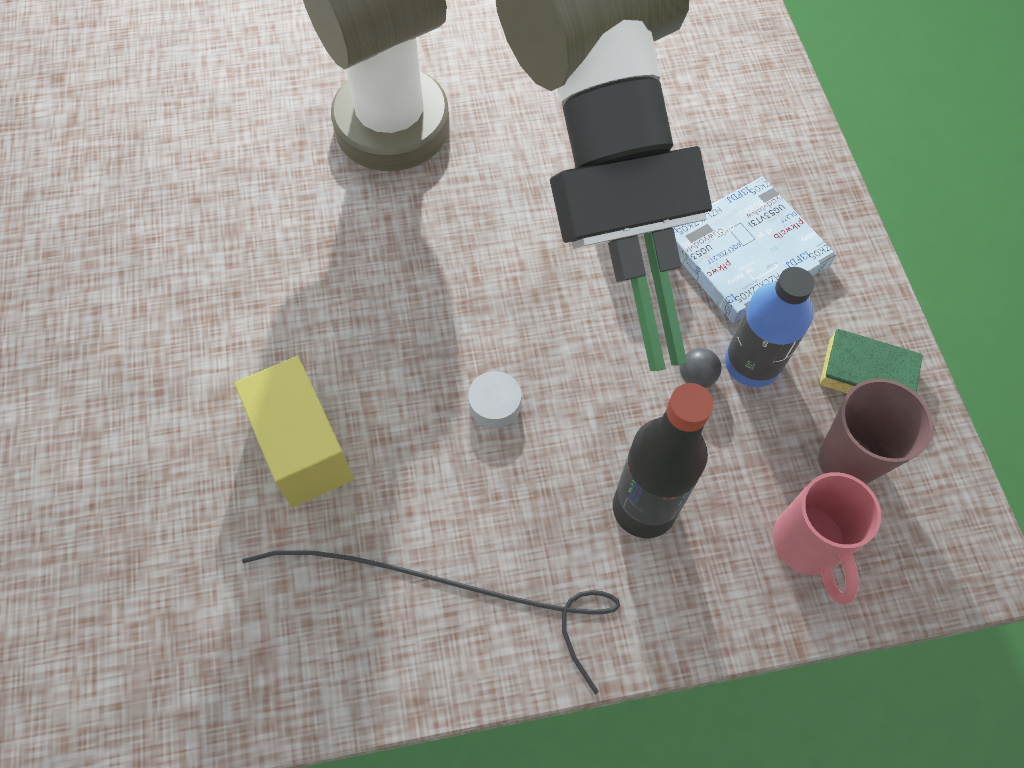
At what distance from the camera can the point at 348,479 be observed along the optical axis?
84.2cm

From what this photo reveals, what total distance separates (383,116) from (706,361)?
42.8 centimetres

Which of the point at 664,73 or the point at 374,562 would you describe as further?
the point at 664,73

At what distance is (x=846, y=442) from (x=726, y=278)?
227mm

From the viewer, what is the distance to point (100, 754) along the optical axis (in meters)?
0.743

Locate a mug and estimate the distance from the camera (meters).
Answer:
[834, 519], 0.831 meters

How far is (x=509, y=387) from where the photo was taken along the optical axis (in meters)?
0.869

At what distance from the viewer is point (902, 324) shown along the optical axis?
3.049 feet

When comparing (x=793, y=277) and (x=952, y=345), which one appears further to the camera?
(x=952, y=345)

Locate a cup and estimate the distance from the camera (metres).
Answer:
(877, 429), 0.842 metres

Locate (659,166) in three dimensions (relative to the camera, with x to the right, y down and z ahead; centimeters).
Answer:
(11.0, -16.2, 67.6)

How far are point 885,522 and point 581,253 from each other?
400 mm

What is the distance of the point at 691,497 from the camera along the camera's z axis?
84.6 cm

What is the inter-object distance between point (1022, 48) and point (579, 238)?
1.895 metres

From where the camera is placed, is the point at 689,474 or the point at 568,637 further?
the point at 568,637

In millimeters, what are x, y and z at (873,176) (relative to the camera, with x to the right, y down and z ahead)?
(752, -432, 1889)

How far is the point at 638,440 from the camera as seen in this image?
0.710m

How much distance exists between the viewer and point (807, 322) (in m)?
0.803

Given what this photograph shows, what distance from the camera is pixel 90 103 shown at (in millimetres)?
1046
